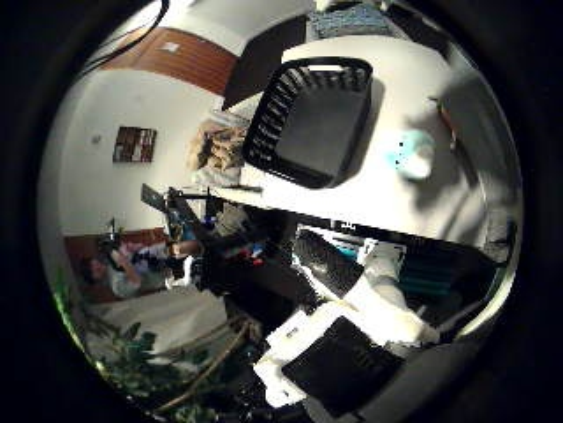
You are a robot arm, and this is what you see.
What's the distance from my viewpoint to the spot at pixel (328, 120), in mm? Somewhere near 350 mm.
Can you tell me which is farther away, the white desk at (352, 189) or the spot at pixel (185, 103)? I'd go with the spot at pixel (185, 103).
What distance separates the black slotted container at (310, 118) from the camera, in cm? Depth: 38.1 cm.
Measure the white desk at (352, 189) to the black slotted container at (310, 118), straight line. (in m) I'd say 0.267 m.
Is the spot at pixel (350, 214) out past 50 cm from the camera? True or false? False
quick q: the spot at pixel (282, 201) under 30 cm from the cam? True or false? False
